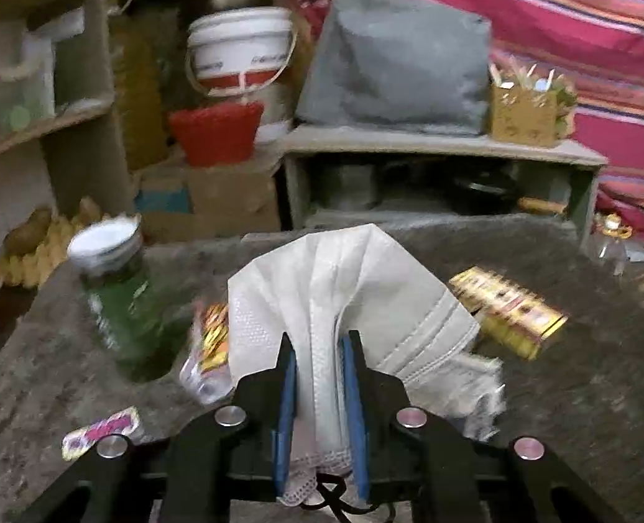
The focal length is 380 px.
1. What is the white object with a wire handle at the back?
It is a plastic bucket.
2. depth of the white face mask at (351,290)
About 0.128 meters.
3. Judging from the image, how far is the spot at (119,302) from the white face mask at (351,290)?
About 0.206 meters.
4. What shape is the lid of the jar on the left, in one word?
Round
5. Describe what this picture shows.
A black two-fingered gripper holds a white face mask over a grey surface with a jar and some small packets, with shelves and a striped pink cloth behind.
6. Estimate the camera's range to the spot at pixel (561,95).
About 0.821 meters.
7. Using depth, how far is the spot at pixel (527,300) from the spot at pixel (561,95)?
About 0.831 meters.
